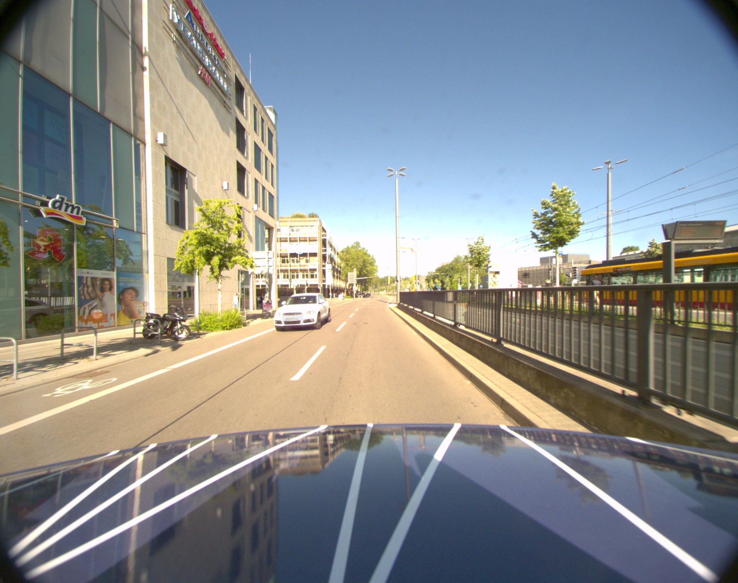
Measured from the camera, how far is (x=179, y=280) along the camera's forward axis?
49.0 feet

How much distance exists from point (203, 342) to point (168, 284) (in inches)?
260

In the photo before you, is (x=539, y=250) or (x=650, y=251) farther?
(x=650, y=251)

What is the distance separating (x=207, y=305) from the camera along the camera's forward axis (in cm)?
1733

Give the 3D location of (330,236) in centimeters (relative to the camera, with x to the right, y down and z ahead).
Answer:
(-1093, -1581, 7073)

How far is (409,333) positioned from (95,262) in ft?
51.9

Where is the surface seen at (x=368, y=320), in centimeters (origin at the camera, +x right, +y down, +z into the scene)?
(-12, 153, 1526)

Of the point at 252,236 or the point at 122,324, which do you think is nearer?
the point at 122,324

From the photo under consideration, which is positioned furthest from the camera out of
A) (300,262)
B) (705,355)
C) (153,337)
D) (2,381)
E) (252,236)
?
(300,262)

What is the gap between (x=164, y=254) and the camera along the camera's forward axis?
45.2 feet

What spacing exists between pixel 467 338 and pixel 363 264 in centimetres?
6741

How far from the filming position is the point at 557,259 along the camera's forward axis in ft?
42.1

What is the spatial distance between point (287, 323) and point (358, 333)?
295cm

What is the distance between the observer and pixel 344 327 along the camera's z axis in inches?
489

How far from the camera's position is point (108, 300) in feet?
36.3

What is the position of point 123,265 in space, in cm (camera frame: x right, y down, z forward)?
(-1459, -169, 1533)

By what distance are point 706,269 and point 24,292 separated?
31569 millimetres

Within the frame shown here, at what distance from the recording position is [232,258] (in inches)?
529

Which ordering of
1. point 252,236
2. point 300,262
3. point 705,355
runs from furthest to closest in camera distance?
point 300,262 → point 252,236 → point 705,355

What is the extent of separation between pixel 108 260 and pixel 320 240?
55779 mm

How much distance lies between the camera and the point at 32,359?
7116mm

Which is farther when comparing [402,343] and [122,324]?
[122,324]

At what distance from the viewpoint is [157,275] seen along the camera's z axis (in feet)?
43.5
